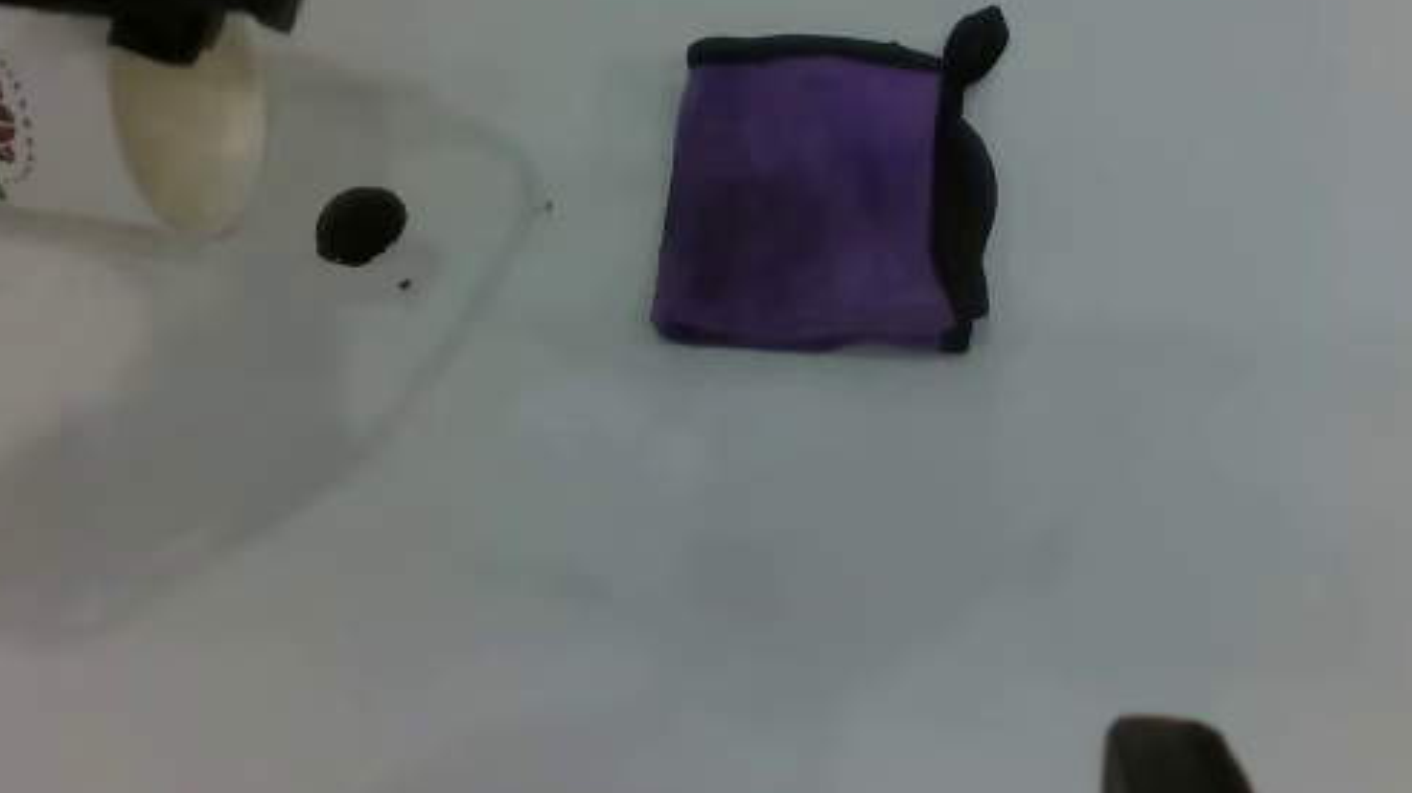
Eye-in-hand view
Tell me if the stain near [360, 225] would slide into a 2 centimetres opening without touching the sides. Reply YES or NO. NO
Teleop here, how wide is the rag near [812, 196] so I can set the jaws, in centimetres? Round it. Maybe 11 centimetres.
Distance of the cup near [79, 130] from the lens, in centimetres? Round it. It's 57 centimetres away.
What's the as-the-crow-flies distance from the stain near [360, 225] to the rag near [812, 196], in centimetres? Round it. ~16 centimetres
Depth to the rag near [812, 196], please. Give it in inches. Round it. Somewhere near 23 inches.
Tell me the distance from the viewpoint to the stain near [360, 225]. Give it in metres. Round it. Maybe 0.61 metres.
